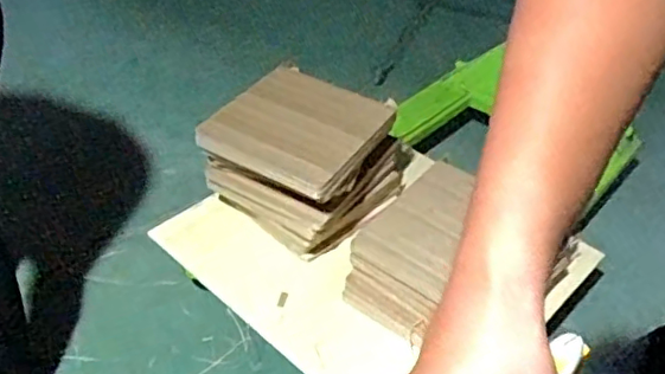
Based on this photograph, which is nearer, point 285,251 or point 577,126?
point 577,126

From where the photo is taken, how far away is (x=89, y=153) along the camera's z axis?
2053 millimetres

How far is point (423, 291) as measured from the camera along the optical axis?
1.456 metres

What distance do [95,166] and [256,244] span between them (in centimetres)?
66.0

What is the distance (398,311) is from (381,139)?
0.433m

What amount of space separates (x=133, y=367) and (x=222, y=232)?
0.400 meters

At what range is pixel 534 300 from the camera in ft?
1.079

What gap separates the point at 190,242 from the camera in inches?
67.84

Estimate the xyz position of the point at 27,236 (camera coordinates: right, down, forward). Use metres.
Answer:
(-0.844, 0.136, 1.807)

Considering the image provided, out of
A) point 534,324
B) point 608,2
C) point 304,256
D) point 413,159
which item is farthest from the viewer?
point 413,159

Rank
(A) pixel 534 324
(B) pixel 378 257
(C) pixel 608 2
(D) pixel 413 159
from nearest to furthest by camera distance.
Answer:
(A) pixel 534 324 → (C) pixel 608 2 → (B) pixel 378 257 → (D) pixel 413 159

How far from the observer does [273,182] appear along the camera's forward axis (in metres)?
1.505

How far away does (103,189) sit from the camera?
200.5 cm

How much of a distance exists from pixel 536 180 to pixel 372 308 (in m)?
1.235

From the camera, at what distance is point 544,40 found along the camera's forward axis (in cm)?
37.8

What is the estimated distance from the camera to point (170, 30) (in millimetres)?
2662

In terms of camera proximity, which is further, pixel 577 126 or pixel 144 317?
pixel 144 317

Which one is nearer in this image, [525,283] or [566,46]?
[525,283]

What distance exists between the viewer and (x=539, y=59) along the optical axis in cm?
37.6

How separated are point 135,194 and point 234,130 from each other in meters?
0.690

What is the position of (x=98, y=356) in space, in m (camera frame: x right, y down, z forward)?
(-0.562, 0.409, 1.589)

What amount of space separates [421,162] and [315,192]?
79.4 centimetres

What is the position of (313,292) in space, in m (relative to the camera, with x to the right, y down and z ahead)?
(-0.047, 0.257, 1.623)
